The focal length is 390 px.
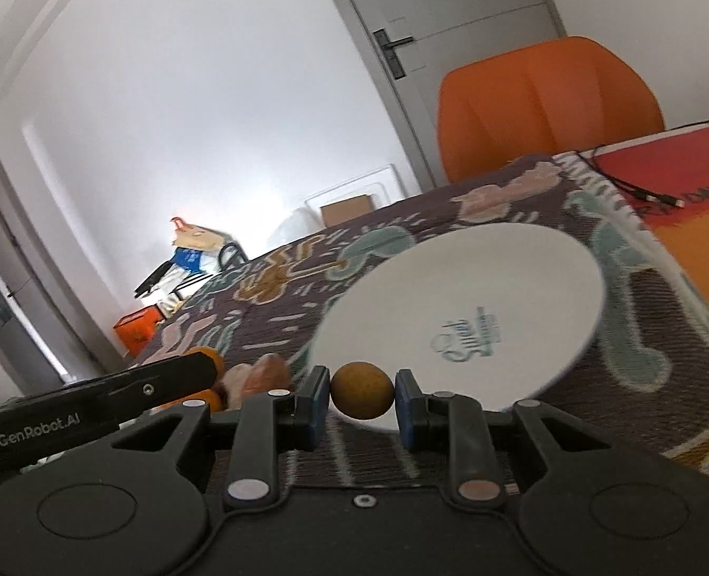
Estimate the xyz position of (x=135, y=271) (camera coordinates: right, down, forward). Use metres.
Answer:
(-1.467, -0.108, 2.347)

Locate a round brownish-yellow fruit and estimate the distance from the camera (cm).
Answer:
[361,389], 12.2 cm

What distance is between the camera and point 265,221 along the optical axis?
2002mm

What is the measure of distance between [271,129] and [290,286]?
1484 millimetres

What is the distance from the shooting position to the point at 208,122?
1.762m

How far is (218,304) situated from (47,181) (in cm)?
262.0

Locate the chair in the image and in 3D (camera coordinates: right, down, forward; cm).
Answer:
(545, 103), at (39.0, -38.0, 67.8)

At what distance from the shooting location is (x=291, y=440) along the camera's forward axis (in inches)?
3.60

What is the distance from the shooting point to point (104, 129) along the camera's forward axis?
6.056 feet

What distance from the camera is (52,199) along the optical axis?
2.130 m

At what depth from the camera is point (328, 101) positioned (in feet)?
5.345

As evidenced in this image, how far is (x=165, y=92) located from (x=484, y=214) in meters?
1.950

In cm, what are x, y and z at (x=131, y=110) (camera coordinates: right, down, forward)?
(-124.3, -97.7, 176.9)

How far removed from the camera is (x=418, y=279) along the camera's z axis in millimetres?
331

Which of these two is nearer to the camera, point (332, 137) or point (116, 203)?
point (332, 137)

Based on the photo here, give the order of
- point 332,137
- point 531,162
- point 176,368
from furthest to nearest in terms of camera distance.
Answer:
point 332,137 → point 531,162 → point 176,368

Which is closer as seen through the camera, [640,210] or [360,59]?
[640,210]

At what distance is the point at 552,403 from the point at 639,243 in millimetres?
158

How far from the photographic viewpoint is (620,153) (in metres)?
0.412
